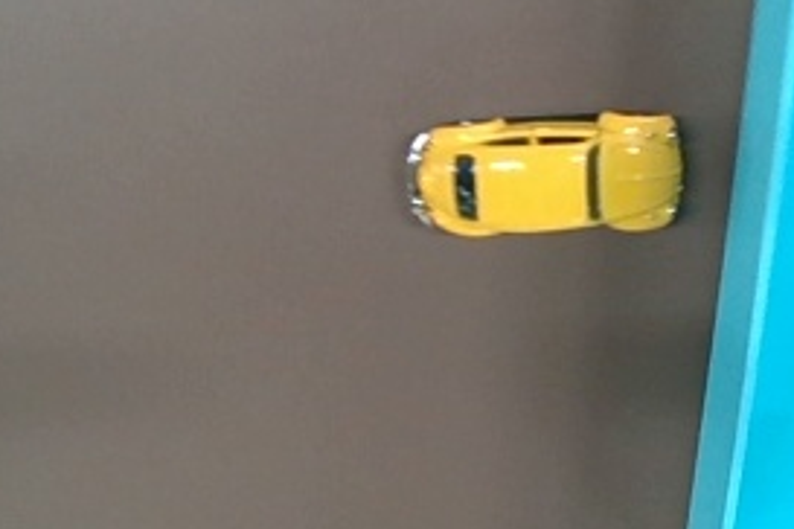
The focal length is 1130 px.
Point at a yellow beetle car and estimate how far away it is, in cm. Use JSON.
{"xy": [565, 170], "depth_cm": 44.2}
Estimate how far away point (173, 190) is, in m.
0.47
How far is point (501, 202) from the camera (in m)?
0.45
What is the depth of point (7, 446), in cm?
50.4
